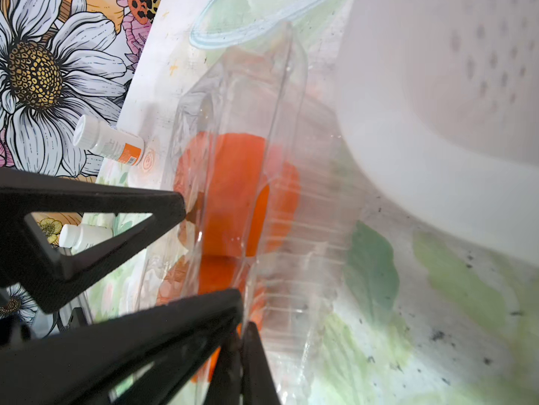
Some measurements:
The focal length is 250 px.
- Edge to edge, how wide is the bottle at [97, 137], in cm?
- About 3.7 centimetres, judging by the image.
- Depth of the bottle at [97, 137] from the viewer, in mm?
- About 320 millimetres.
